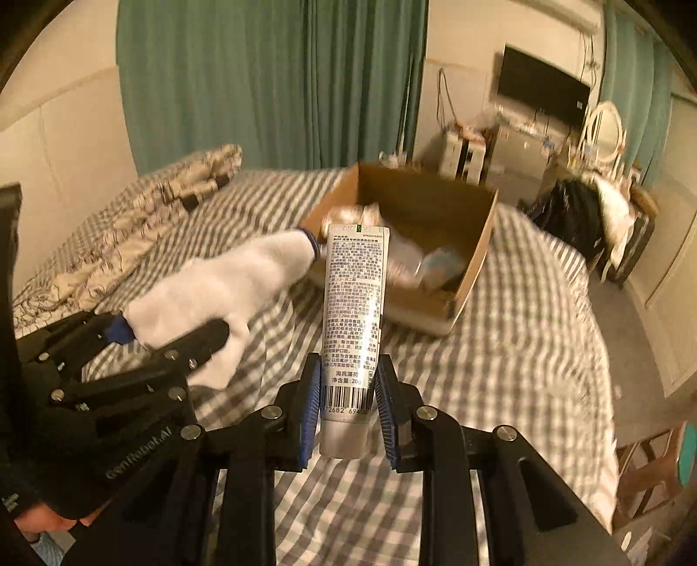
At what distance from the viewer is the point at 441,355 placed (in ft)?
0.88

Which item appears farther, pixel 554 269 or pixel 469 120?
pixel 469 120

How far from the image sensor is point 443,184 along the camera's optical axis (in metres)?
0.34

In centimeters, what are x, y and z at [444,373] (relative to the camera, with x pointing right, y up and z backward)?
(9.9, -8.4, -25.5)

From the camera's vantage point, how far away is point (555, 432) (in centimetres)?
16.6

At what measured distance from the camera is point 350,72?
5.044 feet

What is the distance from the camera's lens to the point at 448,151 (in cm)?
140.5

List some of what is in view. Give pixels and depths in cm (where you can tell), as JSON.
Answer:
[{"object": "silver tube", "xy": [354, 322], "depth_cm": 11.0}, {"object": "dark bag", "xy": [571, 218], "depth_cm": 79.6}, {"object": "box", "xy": [475, 270]}]

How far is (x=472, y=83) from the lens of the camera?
51.94 inches

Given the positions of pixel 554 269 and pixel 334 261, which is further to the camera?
pixel 554 269

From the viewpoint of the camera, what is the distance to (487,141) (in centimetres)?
137.1

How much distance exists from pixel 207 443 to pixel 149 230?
1.760 ft

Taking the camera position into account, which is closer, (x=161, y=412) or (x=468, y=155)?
(x=161, y=412)

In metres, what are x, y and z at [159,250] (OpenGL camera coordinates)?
(-0.373, 0.082, -0.430)

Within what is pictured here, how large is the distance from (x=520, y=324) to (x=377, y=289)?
26.7 centimetres

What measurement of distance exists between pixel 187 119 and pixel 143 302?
4.066 ft

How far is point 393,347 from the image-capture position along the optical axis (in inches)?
12.46

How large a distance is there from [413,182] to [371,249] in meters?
0.30
